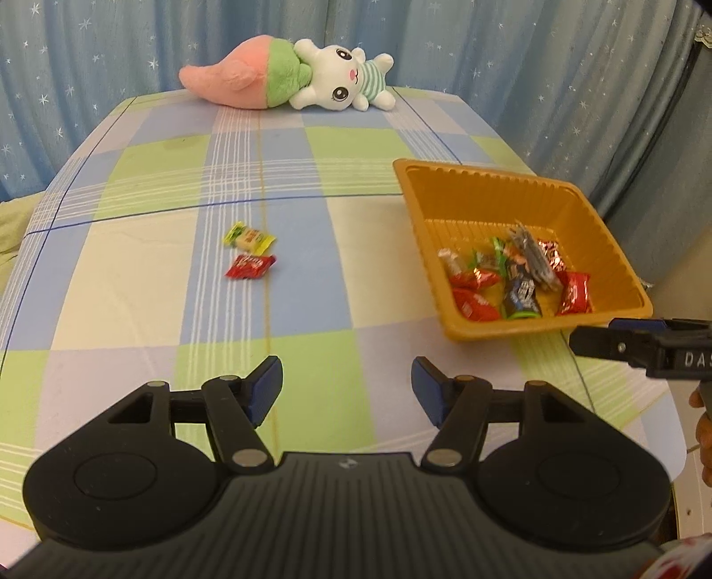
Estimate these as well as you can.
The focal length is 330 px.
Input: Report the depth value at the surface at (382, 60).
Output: 20.1 inches
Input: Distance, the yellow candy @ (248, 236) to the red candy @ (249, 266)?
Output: 1.6 inches
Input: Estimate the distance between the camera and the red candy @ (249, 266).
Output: 11.4 inches
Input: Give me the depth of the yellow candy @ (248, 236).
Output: 12.4 inches
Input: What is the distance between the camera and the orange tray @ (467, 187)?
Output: 13.9 inches
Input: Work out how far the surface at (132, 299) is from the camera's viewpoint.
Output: 10.5 inches
